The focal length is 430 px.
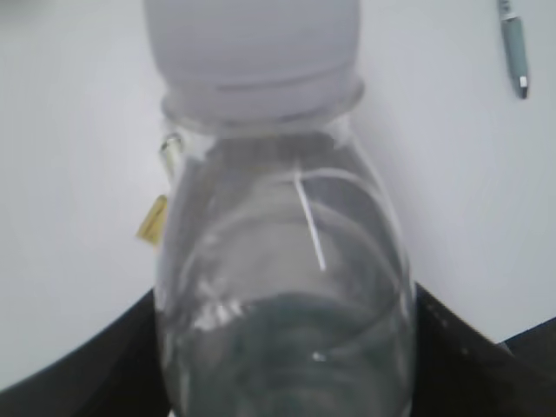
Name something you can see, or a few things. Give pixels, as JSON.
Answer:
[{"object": "clear bottle", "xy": [278, 252]}]

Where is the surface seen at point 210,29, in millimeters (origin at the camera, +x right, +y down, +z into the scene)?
(-44, -107, 278)

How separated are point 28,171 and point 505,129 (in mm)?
326

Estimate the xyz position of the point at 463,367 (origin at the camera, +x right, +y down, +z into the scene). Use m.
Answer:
(0.032, 0.030, 0.076)

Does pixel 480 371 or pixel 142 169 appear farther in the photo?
pixel 142 169

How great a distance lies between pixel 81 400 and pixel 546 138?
13.19 inches

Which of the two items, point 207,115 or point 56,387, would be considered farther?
point 207,115

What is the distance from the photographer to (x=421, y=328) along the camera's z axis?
0.094 meters

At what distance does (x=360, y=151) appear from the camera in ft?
0.986

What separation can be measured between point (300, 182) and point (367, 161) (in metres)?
0.050

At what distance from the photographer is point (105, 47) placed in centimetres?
27.4

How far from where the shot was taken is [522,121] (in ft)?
0.996

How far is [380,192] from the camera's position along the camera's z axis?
305mm

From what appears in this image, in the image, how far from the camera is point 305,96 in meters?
0.295

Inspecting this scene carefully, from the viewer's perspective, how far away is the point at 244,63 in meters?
0.285

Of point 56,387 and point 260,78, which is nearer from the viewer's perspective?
point 56,387

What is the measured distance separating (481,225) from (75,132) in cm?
29.0

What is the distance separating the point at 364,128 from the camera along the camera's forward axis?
297mm
